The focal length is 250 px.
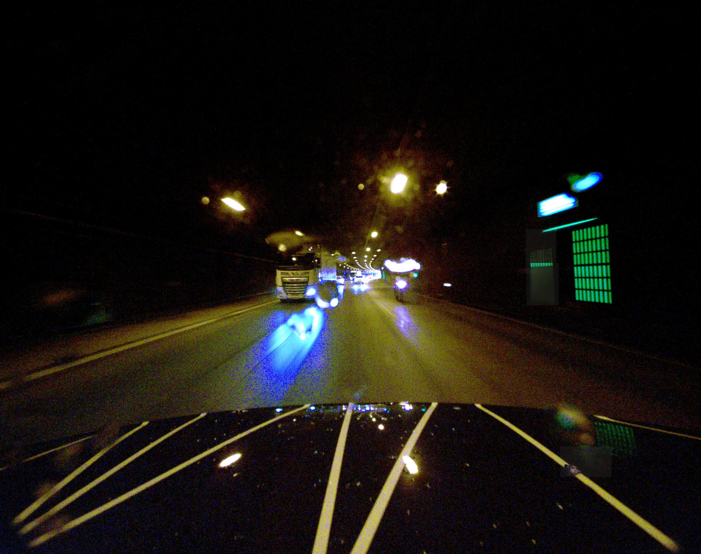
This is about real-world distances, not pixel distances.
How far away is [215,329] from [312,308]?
5.37 m

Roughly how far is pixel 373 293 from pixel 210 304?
1213 centimetres

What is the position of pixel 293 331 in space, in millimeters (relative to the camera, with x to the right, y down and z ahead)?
(-1829, 1613, 7670)

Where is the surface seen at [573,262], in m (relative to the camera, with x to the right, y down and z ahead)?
(7.40, -0.57, 8.23)

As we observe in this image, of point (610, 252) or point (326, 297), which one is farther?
point (326, 297)

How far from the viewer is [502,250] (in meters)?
11.0

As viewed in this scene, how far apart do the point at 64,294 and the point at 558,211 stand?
15.9 meters

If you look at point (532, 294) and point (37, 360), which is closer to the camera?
point (37, 360)

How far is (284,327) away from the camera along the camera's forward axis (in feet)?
27.5

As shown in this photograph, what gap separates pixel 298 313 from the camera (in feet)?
38.4

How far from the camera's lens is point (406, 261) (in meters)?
32.1

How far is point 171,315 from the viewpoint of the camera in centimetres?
1150

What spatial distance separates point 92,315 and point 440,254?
19136mm

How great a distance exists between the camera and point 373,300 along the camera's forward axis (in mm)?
15497

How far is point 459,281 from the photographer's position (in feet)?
51.7

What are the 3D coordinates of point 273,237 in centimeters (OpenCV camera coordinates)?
(-600, -323, 1880)

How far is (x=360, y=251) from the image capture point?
3540 cm

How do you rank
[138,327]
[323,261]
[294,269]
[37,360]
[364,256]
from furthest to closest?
[364,256] > [323,261] > [294,269] > [138,327] > [37,360]

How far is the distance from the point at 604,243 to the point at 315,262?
12.6m

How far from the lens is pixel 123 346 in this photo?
255 inches

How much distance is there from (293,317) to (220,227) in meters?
8.11

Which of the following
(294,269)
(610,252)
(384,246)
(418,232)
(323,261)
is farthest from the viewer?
(384,246)

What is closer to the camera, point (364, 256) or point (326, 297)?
point (326, 297)
